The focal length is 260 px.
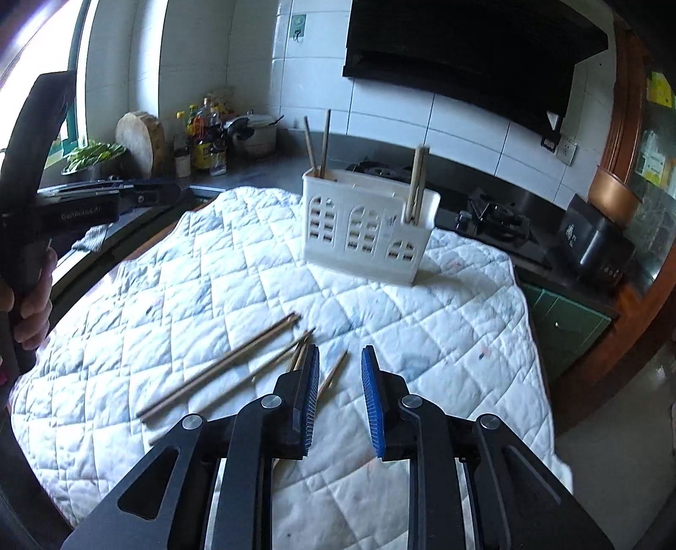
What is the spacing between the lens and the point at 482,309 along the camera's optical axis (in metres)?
0.380

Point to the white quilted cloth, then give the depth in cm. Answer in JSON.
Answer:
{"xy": [190, 296], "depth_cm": 33.5}

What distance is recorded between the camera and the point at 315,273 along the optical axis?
1.329 ft

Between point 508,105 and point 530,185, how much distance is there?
37.2 centimetres

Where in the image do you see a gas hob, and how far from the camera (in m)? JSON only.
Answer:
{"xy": [498, 219], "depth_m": 0.716}

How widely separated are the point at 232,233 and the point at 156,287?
0.188 metres

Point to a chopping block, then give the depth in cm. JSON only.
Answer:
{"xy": [141, 141], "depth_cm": 58.1}

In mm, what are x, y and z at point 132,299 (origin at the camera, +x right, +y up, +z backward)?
(-319, -17, -314)

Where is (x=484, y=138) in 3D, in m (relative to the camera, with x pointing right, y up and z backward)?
(0.594, 0.601, -0.796)

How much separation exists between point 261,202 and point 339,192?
1.048ft

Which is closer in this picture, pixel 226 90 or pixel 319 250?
pixel 319 250

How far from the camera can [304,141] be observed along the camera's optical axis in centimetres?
101.0

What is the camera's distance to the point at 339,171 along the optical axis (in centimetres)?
37.2

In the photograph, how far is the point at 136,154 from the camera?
0.619 meters

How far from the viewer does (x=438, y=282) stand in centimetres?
42.2

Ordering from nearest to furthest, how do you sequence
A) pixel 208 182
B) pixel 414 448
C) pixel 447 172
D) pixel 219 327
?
1. pixel 414 448
2. pixel 219 327
3. pixel 208 182
4. pixel 447 172

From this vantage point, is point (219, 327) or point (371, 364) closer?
point (371, 364)

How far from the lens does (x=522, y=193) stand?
845 mm

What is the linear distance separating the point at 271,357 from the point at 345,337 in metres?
0.094

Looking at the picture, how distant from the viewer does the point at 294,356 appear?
0.284 m

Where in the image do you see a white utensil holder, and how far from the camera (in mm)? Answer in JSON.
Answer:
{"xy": [367, 226], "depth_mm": 355}

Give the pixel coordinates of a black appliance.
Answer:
(592, 246)
